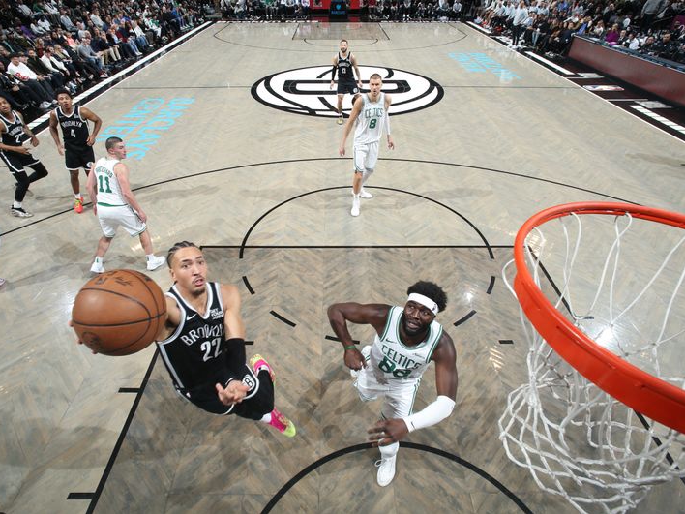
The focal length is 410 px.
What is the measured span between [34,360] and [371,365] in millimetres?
3219

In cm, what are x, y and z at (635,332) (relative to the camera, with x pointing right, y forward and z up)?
(299, 427, -77)

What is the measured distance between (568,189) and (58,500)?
7.44m

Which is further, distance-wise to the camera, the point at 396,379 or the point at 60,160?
the point at 60,160

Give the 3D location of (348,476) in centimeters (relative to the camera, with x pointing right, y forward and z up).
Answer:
(4, 300, -161)

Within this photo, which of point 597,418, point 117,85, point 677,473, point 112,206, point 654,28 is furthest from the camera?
point 654,28

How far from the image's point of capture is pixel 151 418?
3.29 m

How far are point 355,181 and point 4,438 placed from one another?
15.0 feet

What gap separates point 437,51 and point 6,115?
45.0 feet

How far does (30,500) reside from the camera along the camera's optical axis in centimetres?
281

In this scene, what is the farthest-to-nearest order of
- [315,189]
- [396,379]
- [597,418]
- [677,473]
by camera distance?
[315,189], [597,418], [396,379], [677,473]

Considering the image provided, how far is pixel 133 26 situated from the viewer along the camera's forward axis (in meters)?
15.0

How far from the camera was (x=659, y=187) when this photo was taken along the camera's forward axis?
6864mm

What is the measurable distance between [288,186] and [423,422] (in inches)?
197

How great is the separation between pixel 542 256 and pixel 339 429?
11.5 ft

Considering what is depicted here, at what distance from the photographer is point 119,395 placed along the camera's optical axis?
3477mm

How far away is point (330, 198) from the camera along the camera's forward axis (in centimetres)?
632

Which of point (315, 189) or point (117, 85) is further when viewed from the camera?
point (117, 85)

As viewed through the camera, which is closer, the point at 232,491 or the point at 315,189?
the point at 232,491

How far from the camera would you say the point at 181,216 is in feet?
19.3

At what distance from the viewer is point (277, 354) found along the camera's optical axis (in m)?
3.85

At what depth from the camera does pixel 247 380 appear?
277 centimetres

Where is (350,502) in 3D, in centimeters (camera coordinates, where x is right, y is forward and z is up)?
(6, 286, -172)
